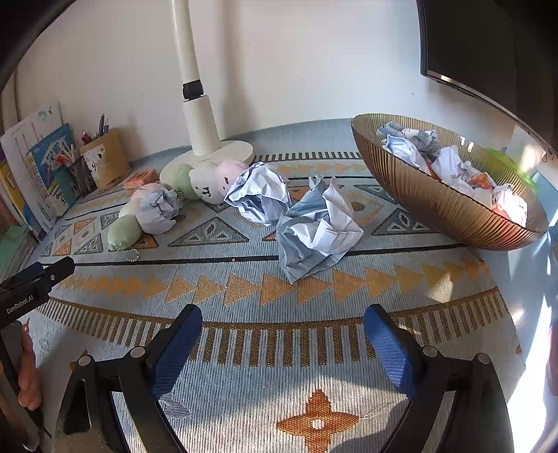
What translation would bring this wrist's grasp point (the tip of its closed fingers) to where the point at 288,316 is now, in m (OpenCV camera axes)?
(0.004, 0.011, 0.012)

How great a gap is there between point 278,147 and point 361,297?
29.4cm

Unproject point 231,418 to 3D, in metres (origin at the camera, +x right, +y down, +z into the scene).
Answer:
(-0.029, 0.101, 0.095)

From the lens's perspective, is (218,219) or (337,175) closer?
(218,219)

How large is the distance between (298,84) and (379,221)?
0.29 m

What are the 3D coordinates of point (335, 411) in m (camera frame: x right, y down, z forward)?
(0.031, 0.094, 0.094)

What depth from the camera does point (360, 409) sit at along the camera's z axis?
0.303 ft

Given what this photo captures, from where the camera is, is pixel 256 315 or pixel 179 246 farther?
pixel 179 246

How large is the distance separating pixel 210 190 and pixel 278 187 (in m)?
0.09

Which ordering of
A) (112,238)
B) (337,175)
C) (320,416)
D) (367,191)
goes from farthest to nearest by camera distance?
(337,175)
(367,191)
(112,238)
(320,416)

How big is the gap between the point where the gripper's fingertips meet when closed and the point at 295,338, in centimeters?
2.3

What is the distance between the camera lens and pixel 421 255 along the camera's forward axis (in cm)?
16.4

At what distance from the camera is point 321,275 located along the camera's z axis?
162mm

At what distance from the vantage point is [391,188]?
0.16 meters

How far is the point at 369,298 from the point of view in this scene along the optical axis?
144 mm

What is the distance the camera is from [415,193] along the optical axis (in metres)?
0.14

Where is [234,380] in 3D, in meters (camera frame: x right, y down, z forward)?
(-0.029, 0.082, 0.112)

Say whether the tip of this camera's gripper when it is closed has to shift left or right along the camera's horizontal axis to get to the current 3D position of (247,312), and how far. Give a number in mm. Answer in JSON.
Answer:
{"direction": "left", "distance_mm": 25}

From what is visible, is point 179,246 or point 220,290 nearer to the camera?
point 220,290

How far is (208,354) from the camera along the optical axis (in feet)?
0.41

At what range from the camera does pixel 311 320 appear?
138mm

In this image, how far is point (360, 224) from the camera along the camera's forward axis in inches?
7.81

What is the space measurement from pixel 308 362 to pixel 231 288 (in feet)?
0.26

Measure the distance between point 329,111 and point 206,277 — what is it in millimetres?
358

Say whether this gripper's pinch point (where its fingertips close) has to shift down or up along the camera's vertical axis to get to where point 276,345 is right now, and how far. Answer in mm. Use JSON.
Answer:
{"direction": "down", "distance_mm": 26}

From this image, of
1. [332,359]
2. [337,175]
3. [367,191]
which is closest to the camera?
[332,359]

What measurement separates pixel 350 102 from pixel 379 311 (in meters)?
0.38
